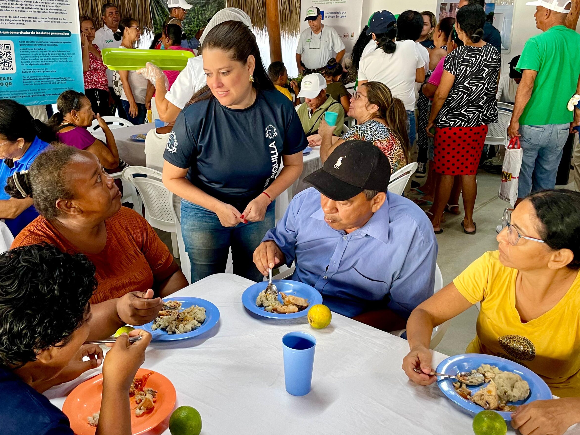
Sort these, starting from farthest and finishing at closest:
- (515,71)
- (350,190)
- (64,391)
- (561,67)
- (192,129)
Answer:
(515,71), (561,67), (192,129), (350,190), (64,391)

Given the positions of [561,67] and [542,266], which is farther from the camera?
[561,67]

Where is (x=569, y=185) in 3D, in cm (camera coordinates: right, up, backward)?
(345, 40, -599)

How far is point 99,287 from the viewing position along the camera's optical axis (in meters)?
1.65

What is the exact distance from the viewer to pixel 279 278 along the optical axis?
217 cm

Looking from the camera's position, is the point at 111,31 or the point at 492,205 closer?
the point at 492,205

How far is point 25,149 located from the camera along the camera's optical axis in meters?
2.54

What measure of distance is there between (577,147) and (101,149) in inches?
184

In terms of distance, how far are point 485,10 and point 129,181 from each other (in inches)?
226

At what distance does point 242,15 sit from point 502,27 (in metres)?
5.41

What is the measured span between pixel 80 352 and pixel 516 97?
155 inches

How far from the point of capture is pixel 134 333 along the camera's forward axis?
109 cm

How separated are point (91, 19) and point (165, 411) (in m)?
6.13

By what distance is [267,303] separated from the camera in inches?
61.1

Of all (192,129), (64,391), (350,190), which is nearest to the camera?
(64,391)

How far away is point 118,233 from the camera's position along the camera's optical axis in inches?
69.7

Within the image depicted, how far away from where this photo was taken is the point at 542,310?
1.45m

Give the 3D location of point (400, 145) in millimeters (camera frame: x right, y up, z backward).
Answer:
(754, 494, -3298)

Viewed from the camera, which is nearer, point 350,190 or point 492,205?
point 350,190

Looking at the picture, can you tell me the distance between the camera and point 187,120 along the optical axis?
2045 mm

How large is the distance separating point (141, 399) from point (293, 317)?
1.76 feet

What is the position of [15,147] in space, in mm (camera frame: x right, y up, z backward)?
(-1439, 369, -2490)

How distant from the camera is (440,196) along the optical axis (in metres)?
4.39
